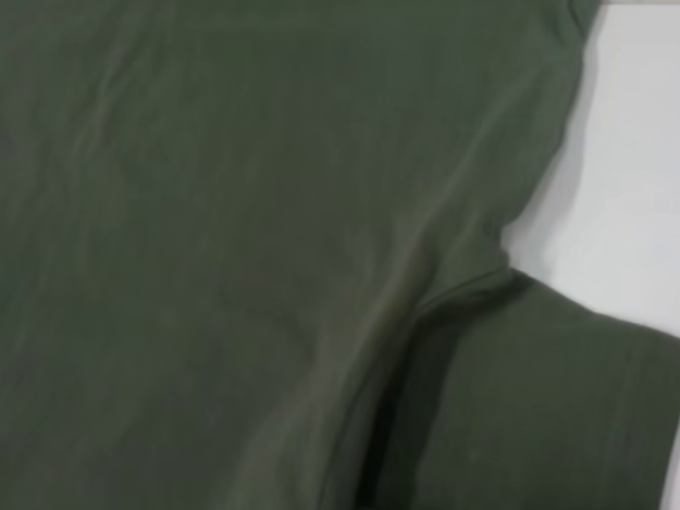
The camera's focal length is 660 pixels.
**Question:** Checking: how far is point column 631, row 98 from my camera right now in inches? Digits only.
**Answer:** 11.2

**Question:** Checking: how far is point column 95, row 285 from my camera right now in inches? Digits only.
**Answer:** 12.5

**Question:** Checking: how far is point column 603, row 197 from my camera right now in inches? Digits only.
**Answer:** 10.4

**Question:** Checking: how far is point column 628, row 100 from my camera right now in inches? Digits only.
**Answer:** 11.2

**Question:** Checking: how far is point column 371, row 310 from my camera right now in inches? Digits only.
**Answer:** 10.1

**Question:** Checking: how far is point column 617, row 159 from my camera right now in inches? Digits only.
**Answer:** 10.7

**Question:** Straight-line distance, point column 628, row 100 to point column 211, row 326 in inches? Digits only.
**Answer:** 8.0

